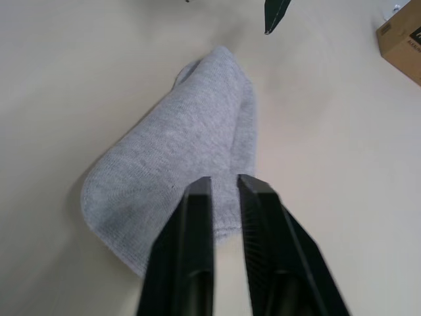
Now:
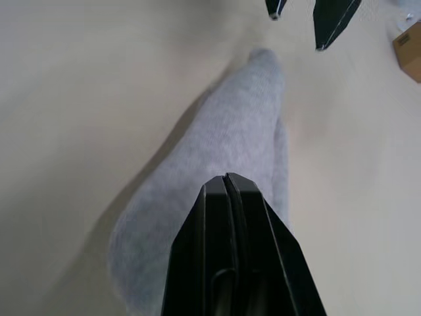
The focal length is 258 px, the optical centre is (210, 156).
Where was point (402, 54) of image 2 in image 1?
[384, 43]
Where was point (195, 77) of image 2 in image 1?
[177, 55]
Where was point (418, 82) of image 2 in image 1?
[396, 69]
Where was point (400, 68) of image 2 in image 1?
[381, 55]
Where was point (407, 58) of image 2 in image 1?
[387, 46]
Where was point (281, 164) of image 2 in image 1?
[250, 129]
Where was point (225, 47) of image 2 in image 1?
[207, 30]
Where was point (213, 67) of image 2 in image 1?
[194, 48]
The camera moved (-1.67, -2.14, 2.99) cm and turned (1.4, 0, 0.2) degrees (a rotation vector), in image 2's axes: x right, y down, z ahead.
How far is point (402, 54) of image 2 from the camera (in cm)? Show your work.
Same point in image 1: (384, 43)
Lens distortion: too large to triangulate
Depth by eye ≈ 43.7 cm
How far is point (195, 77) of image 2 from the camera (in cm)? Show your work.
Same point in image 1: (177, 55)
Lens distortion: small
Corrected for the turn = (177, 55) rotated by (-1.4, 0, -0.2) degrees = (177, 62)
Parallax in x = 177 - 195 = -18 px
Pixels from centre = 177 - 210 = -33 px
Depth = (focal length * move right - pixels from centre * move ahead) / parallax = (258 * (-1.67) - (-33) * 2.99) / (-18) = (-430.86 - (-98.67)) / (-18) = -332.19 / (-18) = 18.5 cm
